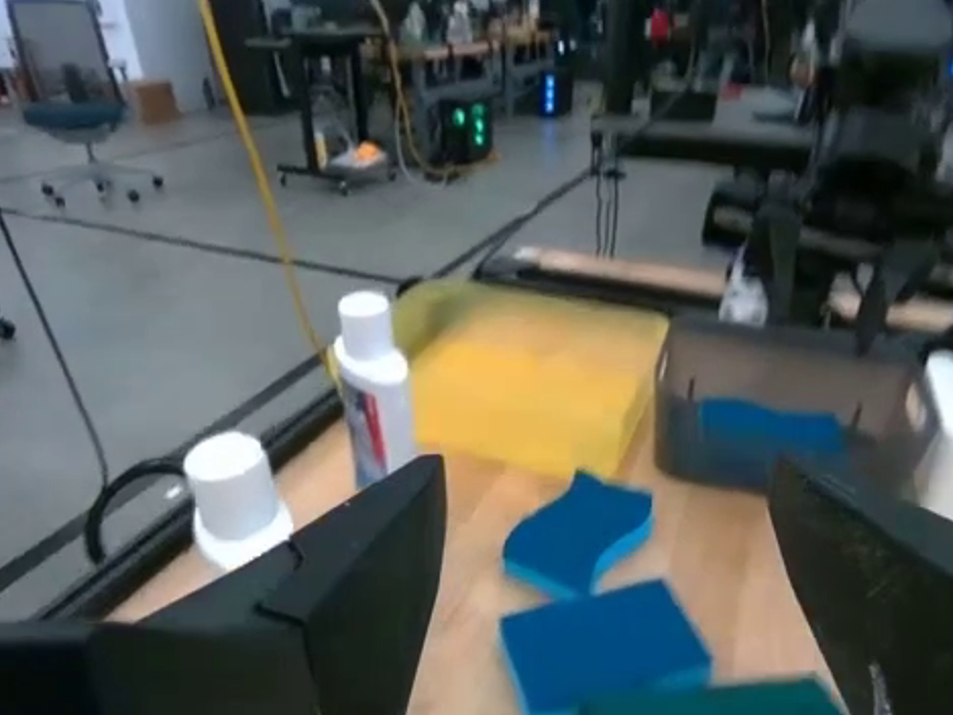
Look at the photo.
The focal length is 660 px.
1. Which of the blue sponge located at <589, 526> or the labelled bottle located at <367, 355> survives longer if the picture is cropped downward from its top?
The blue sponge
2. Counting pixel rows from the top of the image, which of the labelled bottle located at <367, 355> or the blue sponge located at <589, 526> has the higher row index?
The blue sponge
